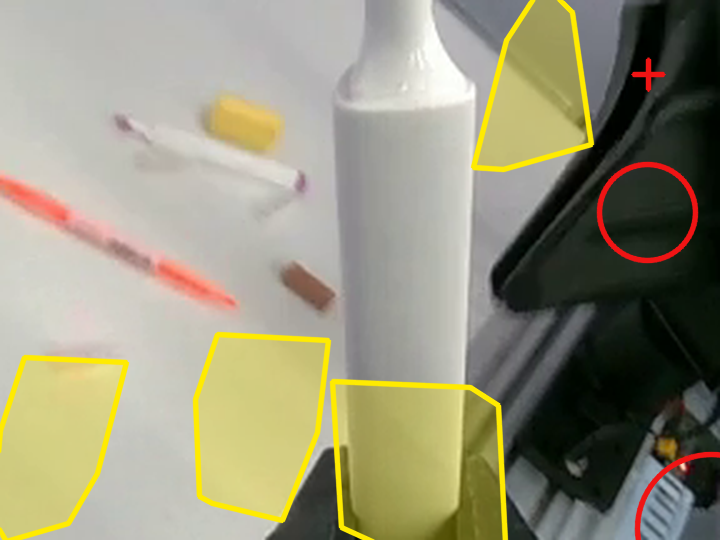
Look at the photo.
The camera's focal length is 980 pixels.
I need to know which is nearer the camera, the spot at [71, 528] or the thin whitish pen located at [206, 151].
spot at [71, 528]
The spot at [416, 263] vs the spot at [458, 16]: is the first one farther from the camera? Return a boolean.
False
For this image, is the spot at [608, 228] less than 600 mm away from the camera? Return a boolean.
True
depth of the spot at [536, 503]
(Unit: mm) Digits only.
535
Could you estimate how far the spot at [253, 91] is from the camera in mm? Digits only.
625
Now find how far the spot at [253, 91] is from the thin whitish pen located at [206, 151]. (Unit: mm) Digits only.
75
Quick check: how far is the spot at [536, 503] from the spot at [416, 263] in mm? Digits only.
469
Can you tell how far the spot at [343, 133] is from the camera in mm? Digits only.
91
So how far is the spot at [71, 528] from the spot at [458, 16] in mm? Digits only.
544
